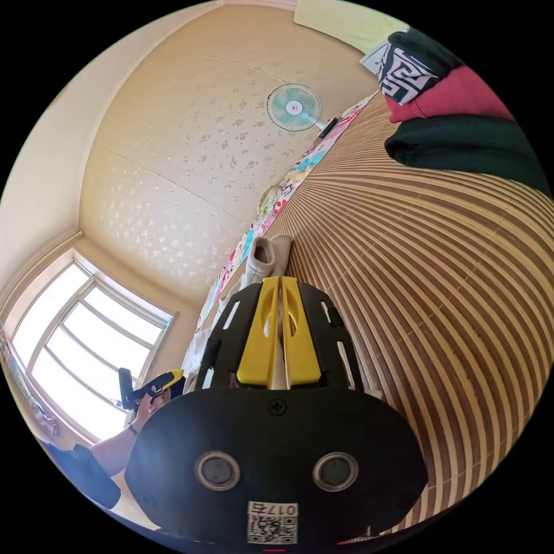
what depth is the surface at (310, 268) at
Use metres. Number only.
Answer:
0.27
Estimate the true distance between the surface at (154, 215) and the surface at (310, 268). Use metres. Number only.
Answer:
2.21
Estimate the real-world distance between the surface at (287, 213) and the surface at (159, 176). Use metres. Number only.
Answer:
1.80
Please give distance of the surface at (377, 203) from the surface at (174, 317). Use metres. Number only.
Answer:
2.53
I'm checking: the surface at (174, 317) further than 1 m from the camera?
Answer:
Yes.
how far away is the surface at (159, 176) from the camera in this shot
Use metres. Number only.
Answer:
1.31
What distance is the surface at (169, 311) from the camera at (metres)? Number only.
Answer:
2.07
